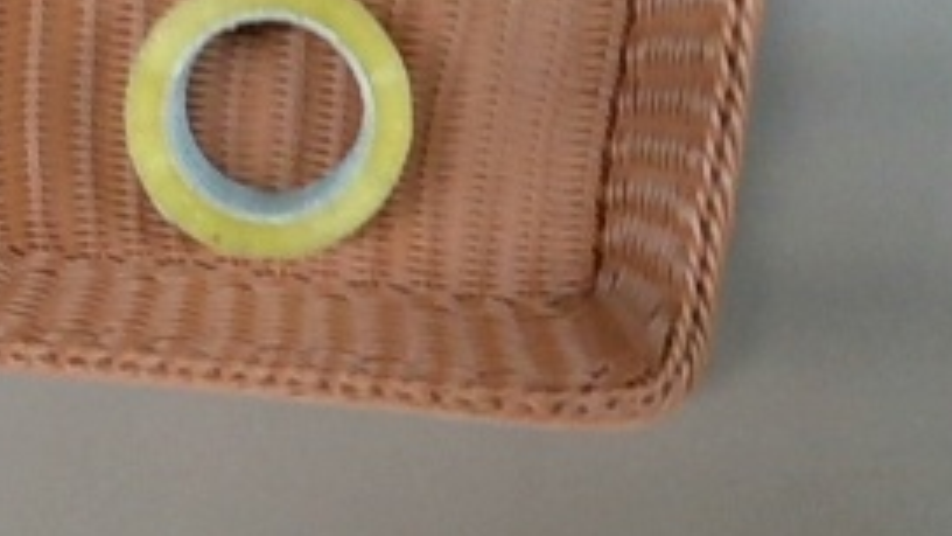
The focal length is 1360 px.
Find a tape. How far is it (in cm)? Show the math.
Location: (239, 222)
Edge pixels: (127, 115), (411, 115)
Size in the image = 411 - 127 = 284 px
Real size ~ 11.2 cm
Distance from the camera = focal length * real size / size in the image = 1360 * 11.2 / 284 = 53.6 cm
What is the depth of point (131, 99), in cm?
53.1
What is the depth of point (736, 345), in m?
0.598
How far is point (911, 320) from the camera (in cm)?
59.3
